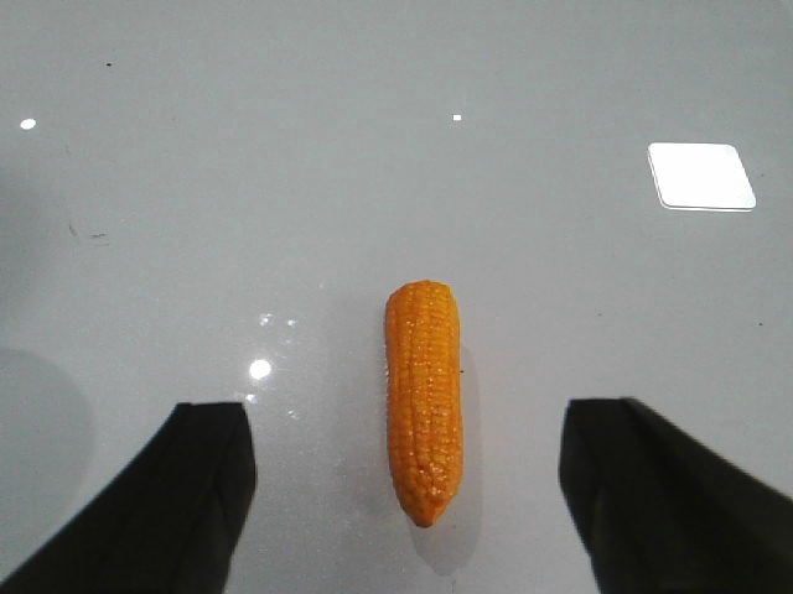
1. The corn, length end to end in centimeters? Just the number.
13.4
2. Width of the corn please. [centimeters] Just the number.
3.9
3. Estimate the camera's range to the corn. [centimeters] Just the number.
31.5
